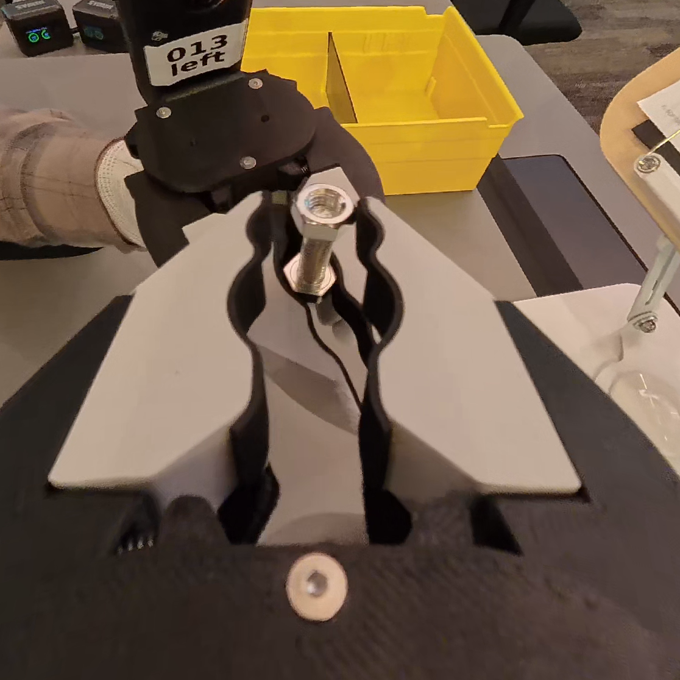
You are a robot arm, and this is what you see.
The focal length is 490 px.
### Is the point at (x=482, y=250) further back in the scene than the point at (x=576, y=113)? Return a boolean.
false

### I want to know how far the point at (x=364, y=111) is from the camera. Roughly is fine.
about 0.56 m

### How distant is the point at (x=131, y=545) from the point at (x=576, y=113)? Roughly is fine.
about 0.69 m

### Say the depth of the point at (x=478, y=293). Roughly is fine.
about 0.10 m

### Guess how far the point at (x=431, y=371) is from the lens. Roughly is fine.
about 0.08 m

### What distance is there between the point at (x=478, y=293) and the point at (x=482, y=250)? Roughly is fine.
about 0.40 m

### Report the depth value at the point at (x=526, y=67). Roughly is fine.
about 0.64 m

